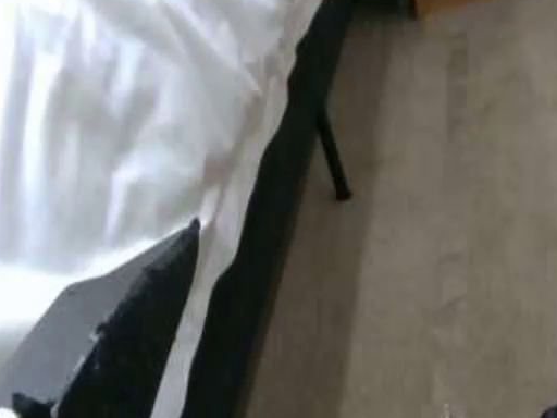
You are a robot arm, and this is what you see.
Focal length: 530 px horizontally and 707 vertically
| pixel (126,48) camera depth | 0.361 m. |
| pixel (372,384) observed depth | 0.721 m. |
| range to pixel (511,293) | 0.718 m. |
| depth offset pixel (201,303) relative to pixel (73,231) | 0.107 m. |
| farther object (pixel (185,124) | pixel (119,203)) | Pixel (185,124). |
